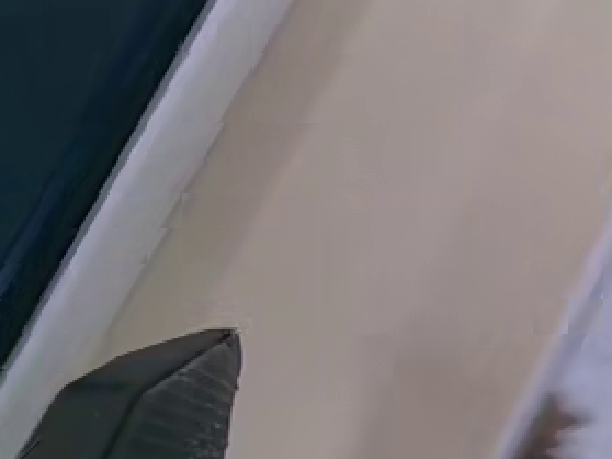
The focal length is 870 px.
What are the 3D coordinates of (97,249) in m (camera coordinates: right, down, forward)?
(-0.029, 0.003, 0.129)

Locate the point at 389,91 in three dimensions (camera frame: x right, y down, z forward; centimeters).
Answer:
(1.4, -2.3, 14.9)

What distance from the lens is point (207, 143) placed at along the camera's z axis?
5.78 inches

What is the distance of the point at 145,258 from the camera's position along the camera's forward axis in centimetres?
14.4

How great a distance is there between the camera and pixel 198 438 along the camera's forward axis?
0.294 ft

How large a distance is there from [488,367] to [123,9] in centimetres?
7.4

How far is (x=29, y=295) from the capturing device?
120 mm

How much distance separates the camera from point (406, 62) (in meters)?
0.150

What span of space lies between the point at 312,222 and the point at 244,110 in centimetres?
2.2

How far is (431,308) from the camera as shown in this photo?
0.138m

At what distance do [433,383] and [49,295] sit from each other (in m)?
0.057

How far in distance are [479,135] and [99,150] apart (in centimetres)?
6.0

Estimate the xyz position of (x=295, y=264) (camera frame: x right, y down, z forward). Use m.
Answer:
(-0.001, 0.006, 0.143)

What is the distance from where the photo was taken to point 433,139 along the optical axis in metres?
0.146

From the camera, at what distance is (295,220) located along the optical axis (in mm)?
145

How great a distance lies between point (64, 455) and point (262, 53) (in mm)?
93

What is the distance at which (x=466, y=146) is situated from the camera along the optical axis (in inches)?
5.68
